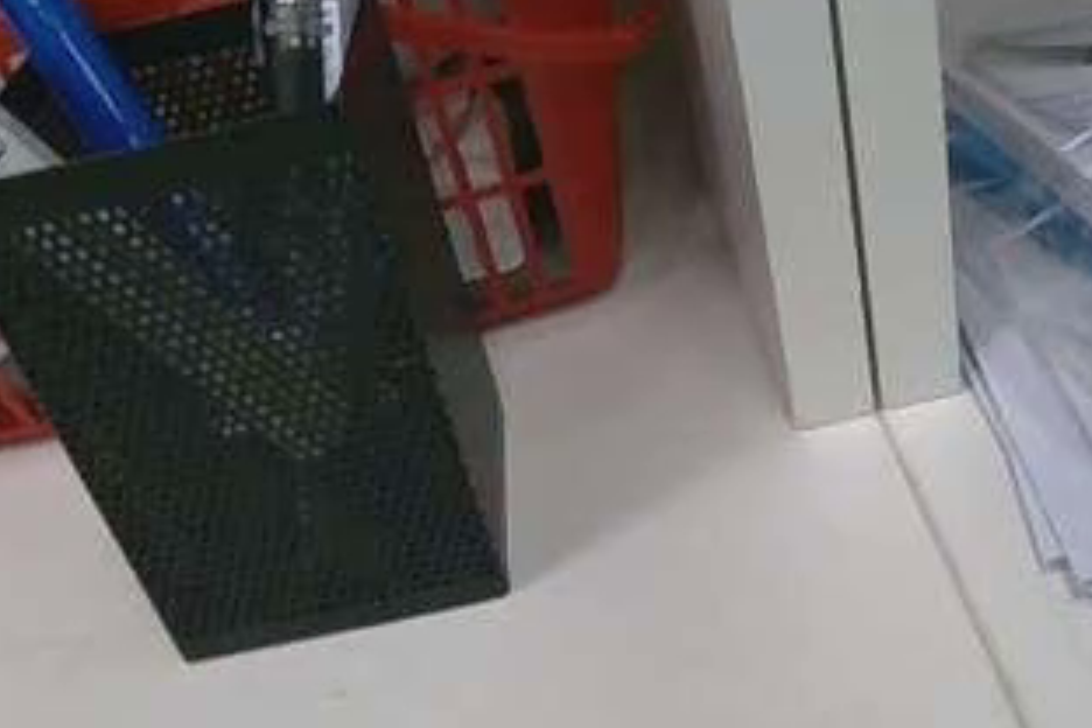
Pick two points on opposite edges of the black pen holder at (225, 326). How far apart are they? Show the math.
Real span ≈ 12.9 cm
Edge pixels: (135, 32), (319, 631)
Span in the image = √((319 - 135)² + (631 - 32)²) = 627 px
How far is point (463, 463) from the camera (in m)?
0.27
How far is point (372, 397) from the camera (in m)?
0.25
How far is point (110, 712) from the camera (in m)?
0.28
